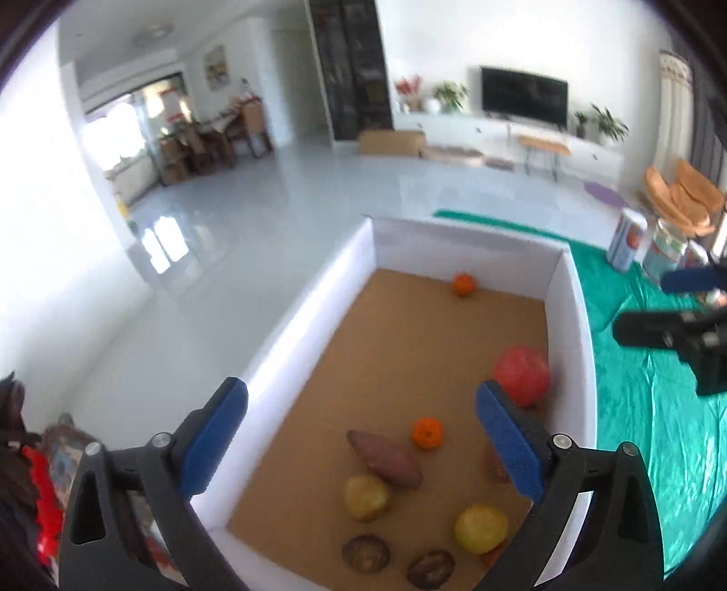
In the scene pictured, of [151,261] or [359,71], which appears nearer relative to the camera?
[151,261]

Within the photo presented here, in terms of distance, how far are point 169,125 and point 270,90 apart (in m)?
1.935

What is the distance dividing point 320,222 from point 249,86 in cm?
297.2

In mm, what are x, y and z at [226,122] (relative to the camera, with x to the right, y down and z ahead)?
(-1721, -2306, 2784)

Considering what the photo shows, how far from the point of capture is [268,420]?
26.6 cm

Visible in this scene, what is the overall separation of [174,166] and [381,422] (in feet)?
15.321

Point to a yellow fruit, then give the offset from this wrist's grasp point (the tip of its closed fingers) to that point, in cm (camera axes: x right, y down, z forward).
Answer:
[365, 496], offset (0.5, 12.2, 5.5)

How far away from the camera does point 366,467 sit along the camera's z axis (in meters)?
0.235

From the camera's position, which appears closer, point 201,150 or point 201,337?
point 201,337

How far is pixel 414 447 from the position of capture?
0.800ft

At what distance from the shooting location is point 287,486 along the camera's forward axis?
22.6cm

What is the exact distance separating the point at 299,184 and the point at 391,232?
2166 mm

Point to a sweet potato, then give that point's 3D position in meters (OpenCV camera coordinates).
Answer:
[384, 458], at (0.021, 0.136, 0.215)

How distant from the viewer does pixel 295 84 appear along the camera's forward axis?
3.135 meters

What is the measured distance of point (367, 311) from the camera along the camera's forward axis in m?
0.381

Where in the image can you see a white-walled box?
[314,313]

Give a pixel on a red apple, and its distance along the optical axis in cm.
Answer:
[522, 374], 22.3 cm

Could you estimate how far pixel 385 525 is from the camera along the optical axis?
191 millimetres

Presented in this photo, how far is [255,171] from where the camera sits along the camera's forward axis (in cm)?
285.0

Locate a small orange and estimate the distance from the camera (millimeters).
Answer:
(427, 433), 239 millimeters

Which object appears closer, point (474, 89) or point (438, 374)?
point (438, 374)

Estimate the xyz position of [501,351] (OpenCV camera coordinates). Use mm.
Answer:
(171, 61, 304)
